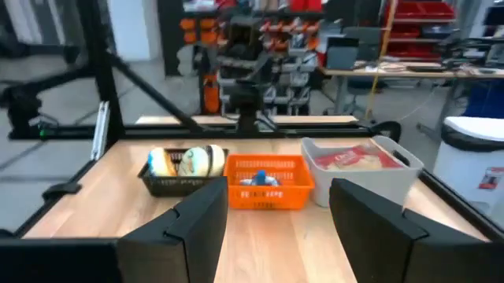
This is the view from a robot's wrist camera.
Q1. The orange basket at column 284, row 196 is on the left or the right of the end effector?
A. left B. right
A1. B.

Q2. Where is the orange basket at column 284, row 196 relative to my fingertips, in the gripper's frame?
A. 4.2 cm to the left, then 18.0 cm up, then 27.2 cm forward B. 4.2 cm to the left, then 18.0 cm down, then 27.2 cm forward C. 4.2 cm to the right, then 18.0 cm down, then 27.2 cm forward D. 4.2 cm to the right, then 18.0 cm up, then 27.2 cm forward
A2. C.

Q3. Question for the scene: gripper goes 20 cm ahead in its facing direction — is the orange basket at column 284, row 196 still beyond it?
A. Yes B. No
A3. A.

